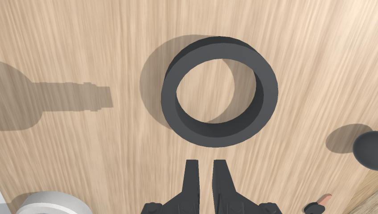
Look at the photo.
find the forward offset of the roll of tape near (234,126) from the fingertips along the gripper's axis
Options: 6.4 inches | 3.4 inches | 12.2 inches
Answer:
3.4 inches
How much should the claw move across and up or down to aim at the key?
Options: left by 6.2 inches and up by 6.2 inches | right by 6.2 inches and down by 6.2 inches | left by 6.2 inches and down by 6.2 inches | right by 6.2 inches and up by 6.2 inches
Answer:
right by 6.2 inches and down by 6.2 inches
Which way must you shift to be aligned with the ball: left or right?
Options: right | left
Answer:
right
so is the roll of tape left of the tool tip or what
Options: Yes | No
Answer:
No
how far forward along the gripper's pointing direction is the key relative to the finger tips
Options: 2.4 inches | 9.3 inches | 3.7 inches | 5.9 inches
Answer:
3.7 inches
